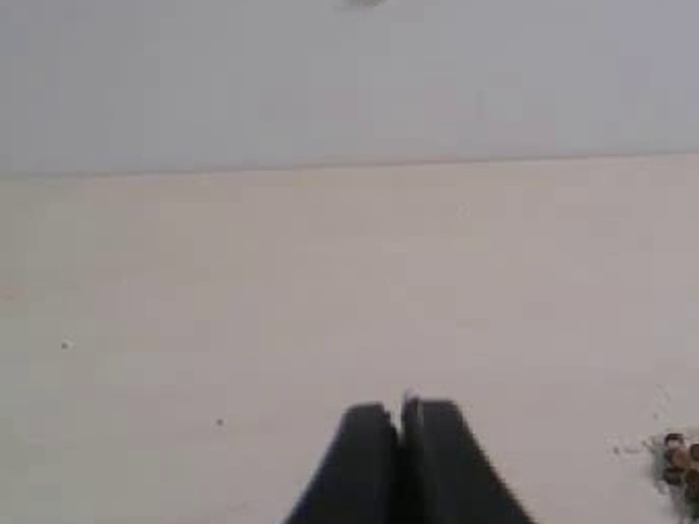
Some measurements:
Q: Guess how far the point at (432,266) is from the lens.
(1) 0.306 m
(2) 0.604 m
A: (2) 0.604 m
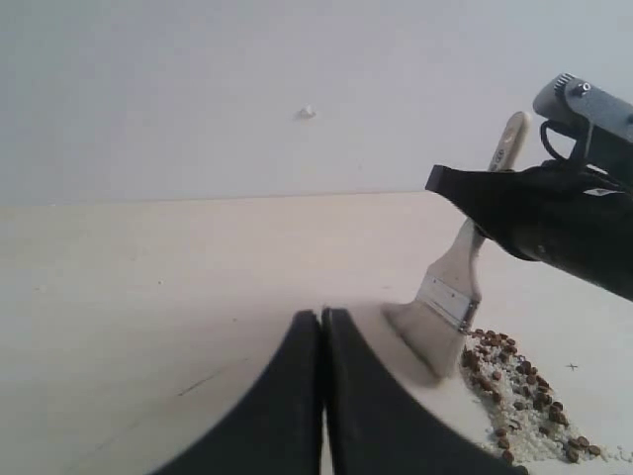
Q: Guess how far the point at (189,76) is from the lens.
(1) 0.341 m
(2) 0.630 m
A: (2) 0.630 m
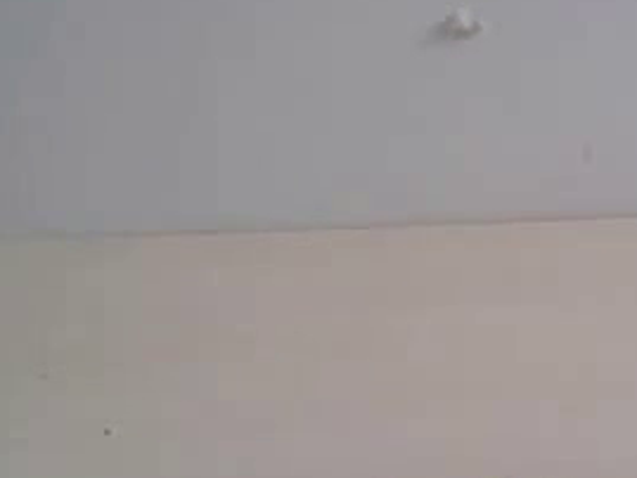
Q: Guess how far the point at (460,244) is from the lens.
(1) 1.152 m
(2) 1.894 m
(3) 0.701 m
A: (3) 0.701 m
